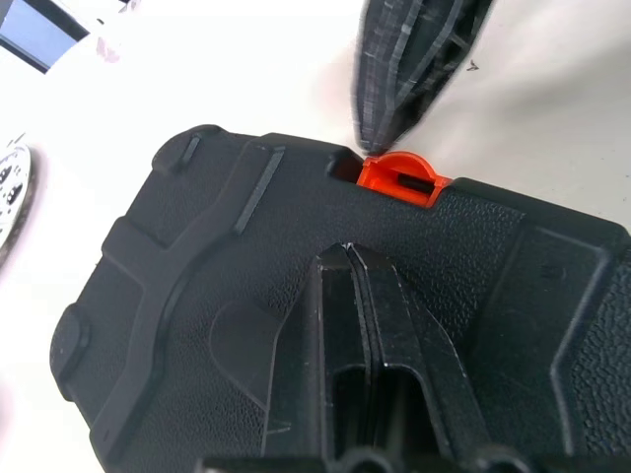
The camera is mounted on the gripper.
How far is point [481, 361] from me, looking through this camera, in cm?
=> It's 8.6 centimeters away.
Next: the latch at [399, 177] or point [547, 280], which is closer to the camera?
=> It's point [547, 280].
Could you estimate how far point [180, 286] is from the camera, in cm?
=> I'd say 14.1 centimeters.
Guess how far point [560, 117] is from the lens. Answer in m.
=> Maybe 0.146 meters.
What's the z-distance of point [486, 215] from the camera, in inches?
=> It's roughly 3.8 inches from the lens.
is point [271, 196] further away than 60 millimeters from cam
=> Yes.
